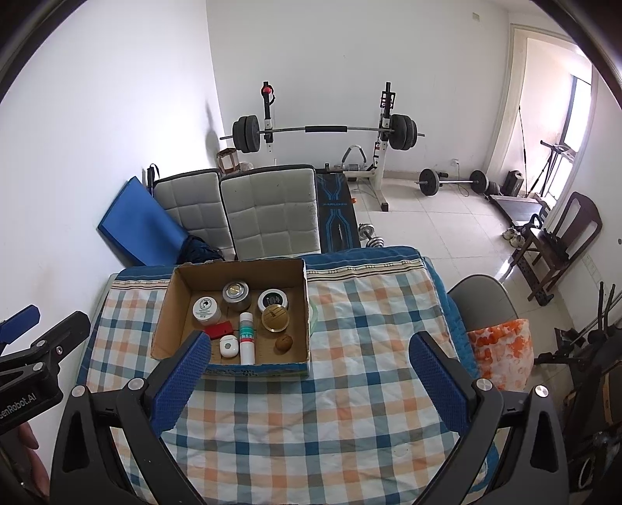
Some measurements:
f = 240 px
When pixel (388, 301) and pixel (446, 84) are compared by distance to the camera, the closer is pixel (388, 301).
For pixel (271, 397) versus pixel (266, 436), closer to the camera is pixel (266, 436).
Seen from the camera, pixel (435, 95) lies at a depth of 1.671 m.
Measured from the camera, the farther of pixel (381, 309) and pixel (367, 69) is pixel (367, 69).
